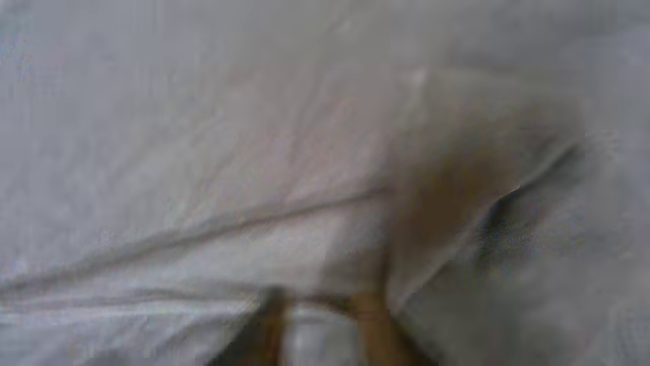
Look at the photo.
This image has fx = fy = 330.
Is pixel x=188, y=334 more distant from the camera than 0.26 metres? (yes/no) No.
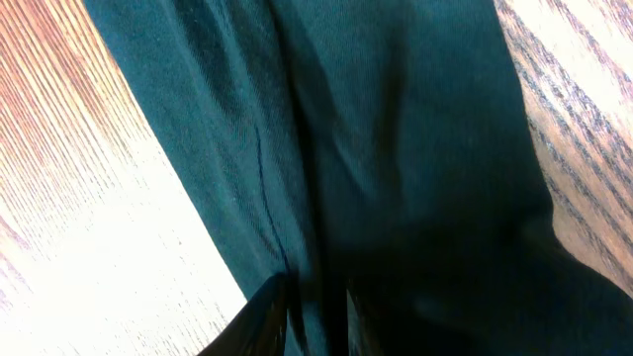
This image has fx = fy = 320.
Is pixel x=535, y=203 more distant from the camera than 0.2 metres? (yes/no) No.
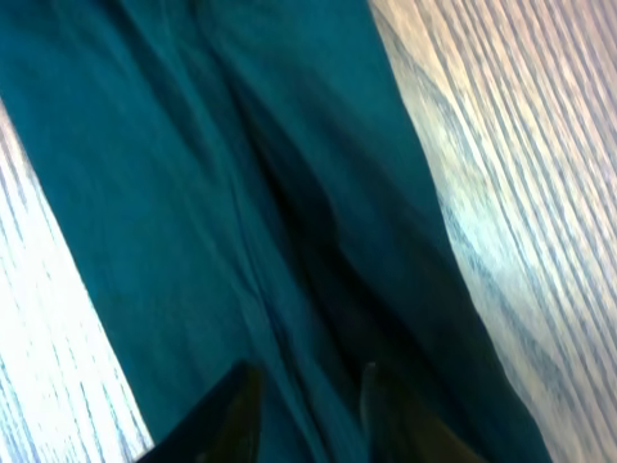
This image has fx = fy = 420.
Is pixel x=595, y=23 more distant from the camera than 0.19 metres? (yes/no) No.
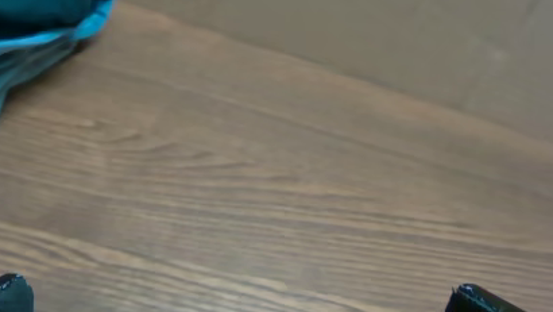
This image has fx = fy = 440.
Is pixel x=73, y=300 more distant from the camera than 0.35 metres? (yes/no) No.
